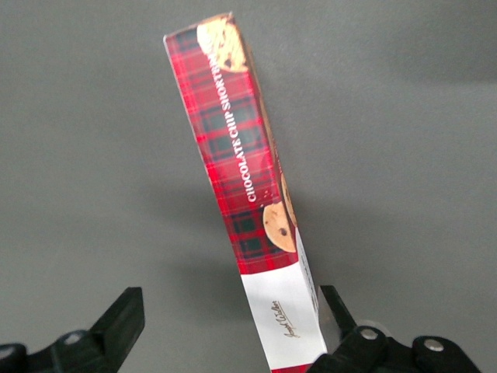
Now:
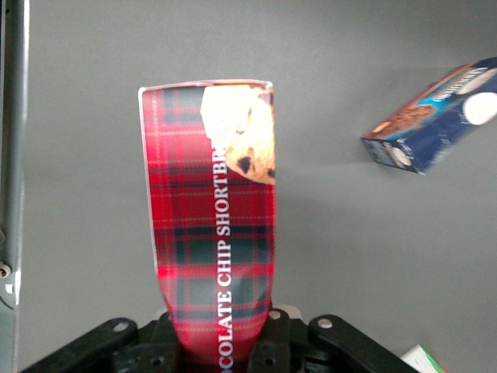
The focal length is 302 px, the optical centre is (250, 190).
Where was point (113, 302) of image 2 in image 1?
[86, 307]
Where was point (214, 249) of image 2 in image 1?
moved
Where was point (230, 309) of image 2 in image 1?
moved
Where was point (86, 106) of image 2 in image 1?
out of view
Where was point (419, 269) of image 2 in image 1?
out of view
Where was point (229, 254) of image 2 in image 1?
moved
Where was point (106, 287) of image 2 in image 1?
[75, 284]
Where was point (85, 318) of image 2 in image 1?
[43, 329]
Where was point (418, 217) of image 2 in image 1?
out of view
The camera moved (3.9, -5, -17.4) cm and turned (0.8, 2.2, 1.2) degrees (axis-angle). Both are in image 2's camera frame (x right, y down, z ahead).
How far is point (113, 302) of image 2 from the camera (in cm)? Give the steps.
Same point in image 1: (86, 307)
Lens distortion: small
With the camera's turn undone = (86, 307) rotated by (-0.8, -2.2, -1.2) degrees = (72, 318)
Shift in x = 72 - 113 = -41 px
Pixels from centre = 72 - 250 = -178 px
Depth = (focal length * move right - pixels from centre * move ahead) / shift = (302 * 3.9 - (-178) * (-17.4)) / (-41) = (1177.8 - 3097.2) / (-41) = -1919.4 / (-41) = 46.8 cm
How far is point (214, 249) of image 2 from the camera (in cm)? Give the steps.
Same point in image 1: it moved, so can't triangulate
Estimated depth: about 8.7 cm
